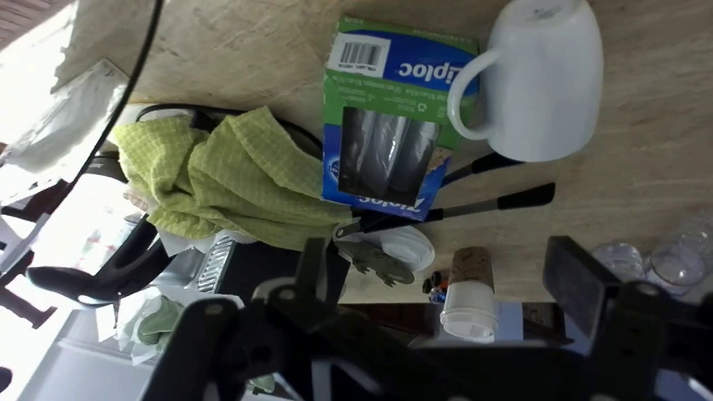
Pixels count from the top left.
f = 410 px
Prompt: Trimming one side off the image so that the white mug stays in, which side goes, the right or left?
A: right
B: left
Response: B

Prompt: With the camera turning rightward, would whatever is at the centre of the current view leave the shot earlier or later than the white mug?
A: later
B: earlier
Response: B

